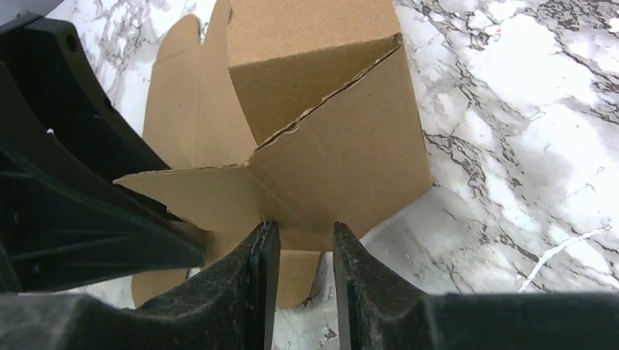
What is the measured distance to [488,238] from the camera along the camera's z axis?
0.513ft

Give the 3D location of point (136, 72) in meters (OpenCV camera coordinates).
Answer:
(-0.152, -0.090, 0.334)

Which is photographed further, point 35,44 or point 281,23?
point 35,44

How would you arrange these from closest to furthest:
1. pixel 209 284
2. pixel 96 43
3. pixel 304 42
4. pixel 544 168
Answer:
pixel 209 284
pixel 304 42
pixel 544 168
pixel 96 43

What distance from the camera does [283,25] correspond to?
0.427ft

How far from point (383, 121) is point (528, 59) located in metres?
0.101

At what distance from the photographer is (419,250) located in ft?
0.548

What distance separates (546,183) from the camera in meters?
0.155

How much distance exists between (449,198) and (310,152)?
0.261 ft

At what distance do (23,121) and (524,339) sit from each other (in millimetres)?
162

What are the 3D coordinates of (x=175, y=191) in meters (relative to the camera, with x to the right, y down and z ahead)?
(-0.049, 0.006, 0.140)

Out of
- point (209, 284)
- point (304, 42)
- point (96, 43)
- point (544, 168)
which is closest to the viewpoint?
point (209, 284)

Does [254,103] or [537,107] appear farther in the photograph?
[537,107]

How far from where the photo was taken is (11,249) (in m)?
0.153

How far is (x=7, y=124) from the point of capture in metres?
0.128

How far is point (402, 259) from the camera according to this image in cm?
16.9

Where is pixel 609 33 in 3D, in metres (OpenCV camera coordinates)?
(0.139, -0.066, 0.170)

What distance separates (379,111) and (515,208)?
77 mm

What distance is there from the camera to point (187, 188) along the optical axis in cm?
13.6

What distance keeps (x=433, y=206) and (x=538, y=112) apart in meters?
0.064

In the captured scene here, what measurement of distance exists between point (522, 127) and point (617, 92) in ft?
0.130

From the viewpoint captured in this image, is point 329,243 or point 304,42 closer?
point 304,42

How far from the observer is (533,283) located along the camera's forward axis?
143mm
